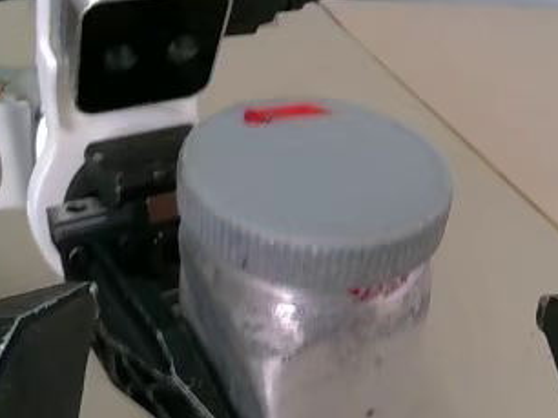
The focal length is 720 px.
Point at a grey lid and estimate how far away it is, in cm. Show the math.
Position in the image: (303, 190)
Edges: (177, 194), (451, 194)
Size in the image = 451 - 177 = 274 px
Real size ≈ 4.9 cm
Distance from the camera = focal length * real size / size in the image = 720 * 4.9 / 274 = 12.9 cm
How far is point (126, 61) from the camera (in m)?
0.188
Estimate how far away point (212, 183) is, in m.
0.126
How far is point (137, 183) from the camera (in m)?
0.190
